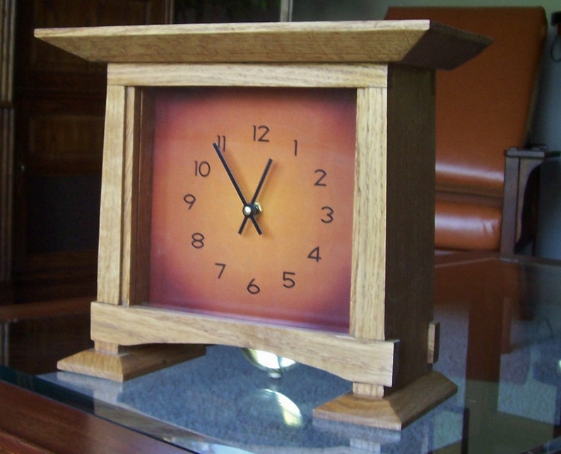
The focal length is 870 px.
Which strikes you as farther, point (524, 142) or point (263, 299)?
point (524, 142)

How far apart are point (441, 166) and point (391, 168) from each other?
6.49 feet

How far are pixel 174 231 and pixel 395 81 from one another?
168 millimetres

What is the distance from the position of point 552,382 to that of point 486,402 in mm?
97

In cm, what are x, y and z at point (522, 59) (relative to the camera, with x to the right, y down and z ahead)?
(68, -47, 243)

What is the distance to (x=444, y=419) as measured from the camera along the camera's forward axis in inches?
18.3

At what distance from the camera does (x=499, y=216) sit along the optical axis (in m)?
2.10

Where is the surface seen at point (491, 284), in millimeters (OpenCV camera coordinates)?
(251, 68, 1032)

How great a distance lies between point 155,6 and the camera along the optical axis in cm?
269

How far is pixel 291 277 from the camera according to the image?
0.50 metres

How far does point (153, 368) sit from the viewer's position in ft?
1.78

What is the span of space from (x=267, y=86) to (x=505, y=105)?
2.01m

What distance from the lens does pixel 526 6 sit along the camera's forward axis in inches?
104

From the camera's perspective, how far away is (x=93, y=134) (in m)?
2.59

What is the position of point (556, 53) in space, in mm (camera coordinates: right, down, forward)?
(898, -565, 2822)

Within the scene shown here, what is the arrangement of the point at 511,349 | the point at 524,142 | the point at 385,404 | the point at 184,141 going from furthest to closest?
the point at 524,142 → the point at 511,349 → the point at 184,141 → the point at 385,404

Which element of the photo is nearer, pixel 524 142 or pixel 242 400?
pixel 242 400

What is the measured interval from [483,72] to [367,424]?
2149mm

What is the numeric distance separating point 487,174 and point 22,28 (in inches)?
52.3

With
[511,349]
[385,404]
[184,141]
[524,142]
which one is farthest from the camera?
[524,142]

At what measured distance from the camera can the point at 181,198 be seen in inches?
21.1

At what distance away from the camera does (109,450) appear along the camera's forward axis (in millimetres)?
397
